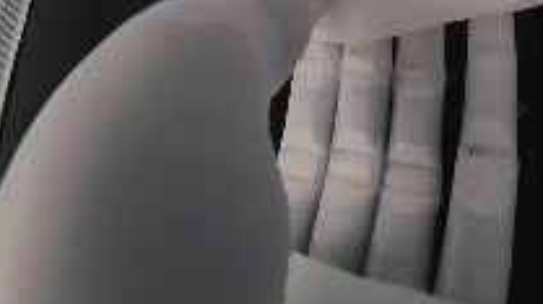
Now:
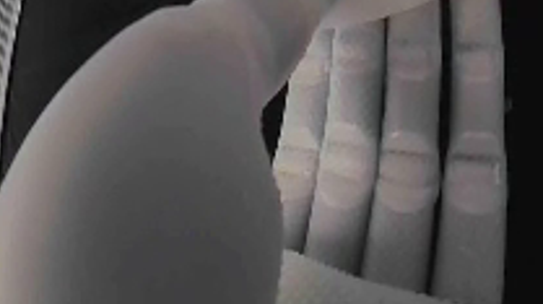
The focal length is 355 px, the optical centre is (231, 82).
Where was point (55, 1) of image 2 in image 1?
[62, 15]
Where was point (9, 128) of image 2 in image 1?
[5, 132]
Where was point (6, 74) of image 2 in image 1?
[7, 80]
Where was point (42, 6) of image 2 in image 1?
[49, 18]
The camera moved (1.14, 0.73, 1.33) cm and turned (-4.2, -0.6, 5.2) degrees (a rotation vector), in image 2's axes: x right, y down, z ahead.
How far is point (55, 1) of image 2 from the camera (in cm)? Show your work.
Match in image 1: (62, 15)
Lens distortion: too large to triangulate
Estimated depth: about 117.1 cm
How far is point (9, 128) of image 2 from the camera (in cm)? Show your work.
Match in image 1: (5, 132)
Lens distortion: too large to triangulate
Estimated depth: about 117.5 cm
